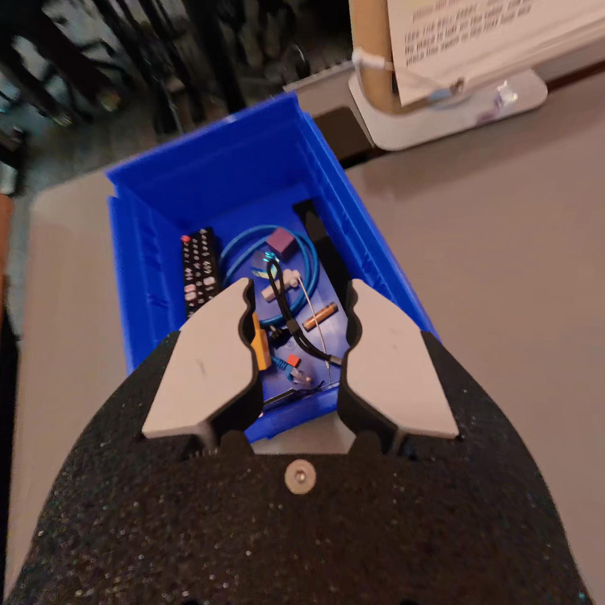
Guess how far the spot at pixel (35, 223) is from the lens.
Its depth is about 40.0 centimetres.
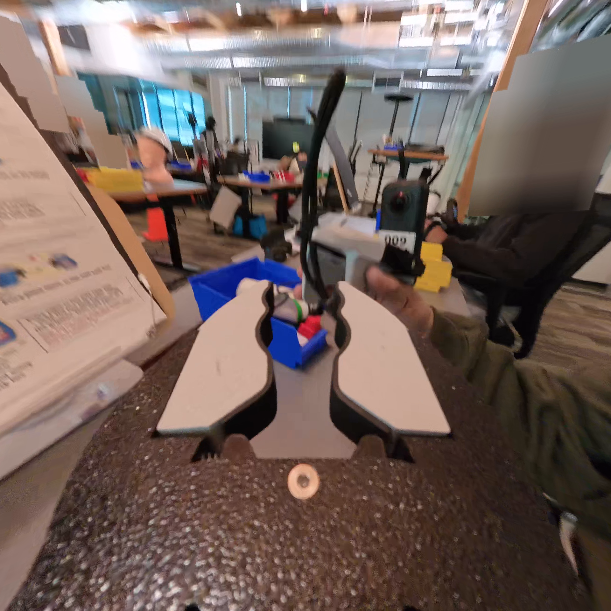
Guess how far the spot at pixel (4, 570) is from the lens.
Its depth is about 22.9 centimetres.
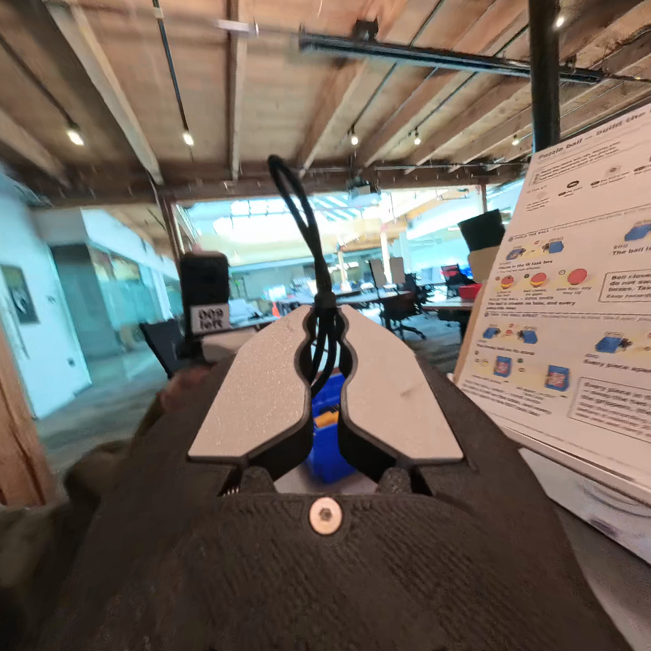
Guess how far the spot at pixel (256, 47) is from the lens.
Its depth is about 272.6 centimetres.
